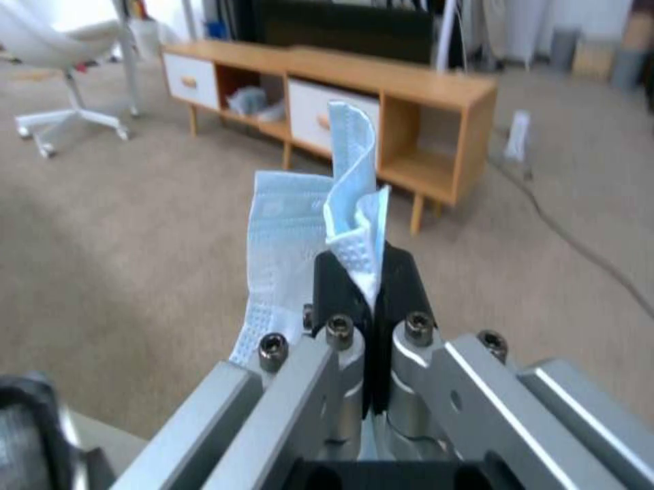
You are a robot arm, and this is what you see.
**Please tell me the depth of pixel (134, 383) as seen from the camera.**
81.5cm from the camera.

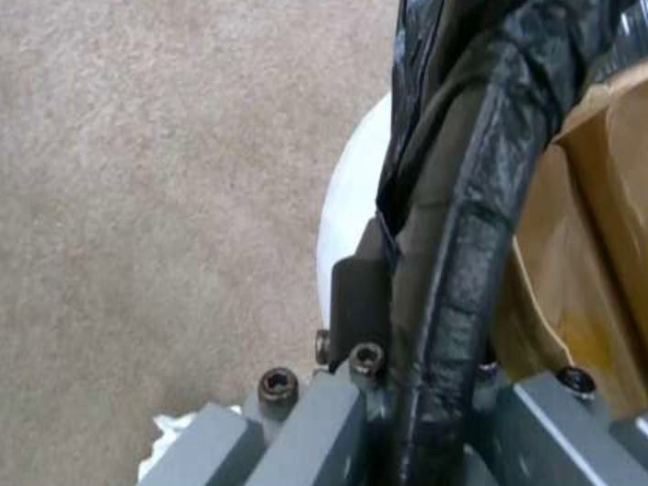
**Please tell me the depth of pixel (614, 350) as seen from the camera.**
13.9cm from the camera.

